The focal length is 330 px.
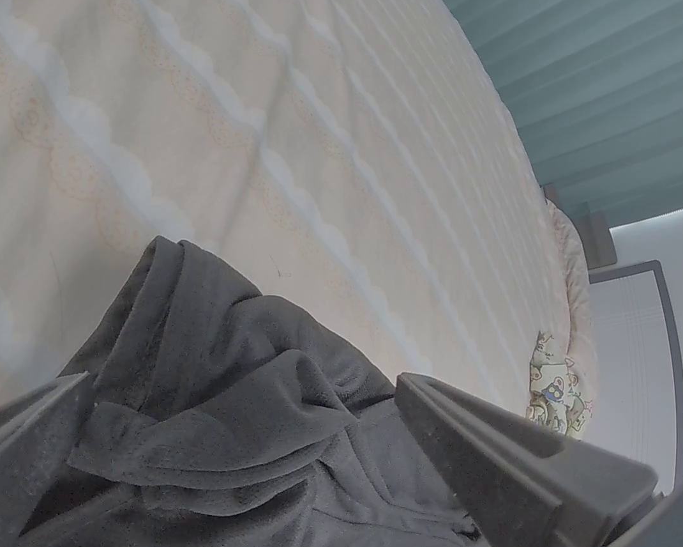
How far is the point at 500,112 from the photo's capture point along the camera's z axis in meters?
0.947

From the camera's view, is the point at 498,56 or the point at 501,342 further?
the point at 498,56

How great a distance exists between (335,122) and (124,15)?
6.32 inches

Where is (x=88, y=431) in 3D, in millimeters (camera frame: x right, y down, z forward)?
(-70, 51, 76)

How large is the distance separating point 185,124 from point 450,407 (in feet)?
0.506

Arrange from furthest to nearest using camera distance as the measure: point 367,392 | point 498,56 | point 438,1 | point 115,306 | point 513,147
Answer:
point 498,56, point 513,147, point 438,1, point 367,392, point 115,306

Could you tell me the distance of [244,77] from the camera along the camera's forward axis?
16.9 centimetres

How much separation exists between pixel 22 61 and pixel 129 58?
51 millimetres

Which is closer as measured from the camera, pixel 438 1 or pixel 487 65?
pixel 438 1

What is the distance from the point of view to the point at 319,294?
0.638 feet

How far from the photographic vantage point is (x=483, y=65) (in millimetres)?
1262

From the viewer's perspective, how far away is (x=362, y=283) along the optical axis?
0.228 m

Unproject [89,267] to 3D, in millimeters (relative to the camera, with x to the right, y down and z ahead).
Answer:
(-90, 1, 98)

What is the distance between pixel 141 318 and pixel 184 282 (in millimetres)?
20

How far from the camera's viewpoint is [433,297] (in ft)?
1.023

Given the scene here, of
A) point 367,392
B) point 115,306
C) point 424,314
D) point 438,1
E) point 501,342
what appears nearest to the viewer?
point 115,306

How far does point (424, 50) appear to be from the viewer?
47.8cm

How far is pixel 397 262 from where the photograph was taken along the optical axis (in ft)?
0.879

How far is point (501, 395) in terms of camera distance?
451mm

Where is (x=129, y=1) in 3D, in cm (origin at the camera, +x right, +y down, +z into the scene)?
(-10.2, -14.1, 11.1)

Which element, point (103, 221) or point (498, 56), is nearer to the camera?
point (103, 221)

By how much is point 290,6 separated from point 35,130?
0.757ft

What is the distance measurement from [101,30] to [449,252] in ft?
1.153
